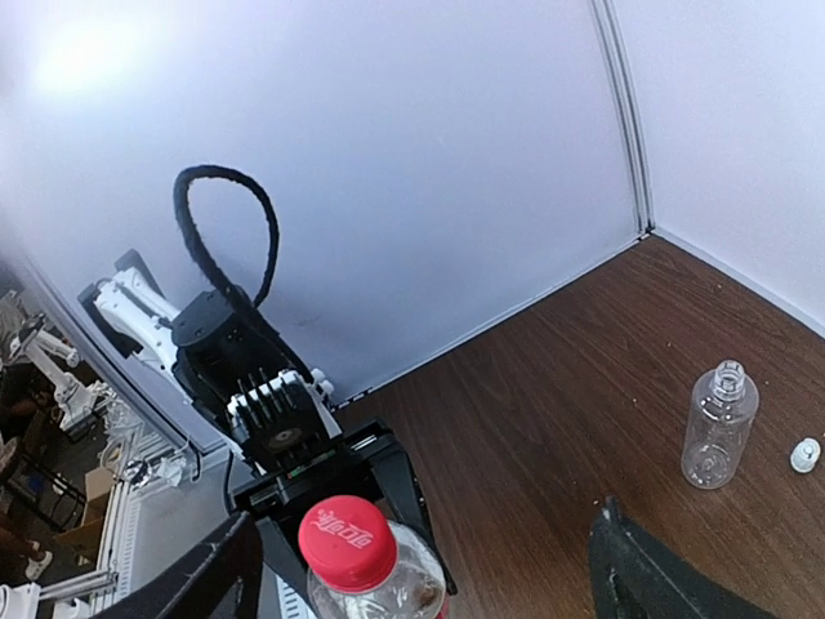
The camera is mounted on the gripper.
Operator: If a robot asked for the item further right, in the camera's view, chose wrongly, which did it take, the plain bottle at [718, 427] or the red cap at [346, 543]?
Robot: the red cap
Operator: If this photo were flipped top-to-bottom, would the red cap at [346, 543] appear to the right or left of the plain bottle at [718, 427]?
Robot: left
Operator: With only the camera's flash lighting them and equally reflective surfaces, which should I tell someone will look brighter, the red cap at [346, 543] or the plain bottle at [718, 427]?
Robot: the red cap
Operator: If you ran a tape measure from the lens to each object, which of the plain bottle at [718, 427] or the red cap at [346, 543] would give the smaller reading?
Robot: the red cap
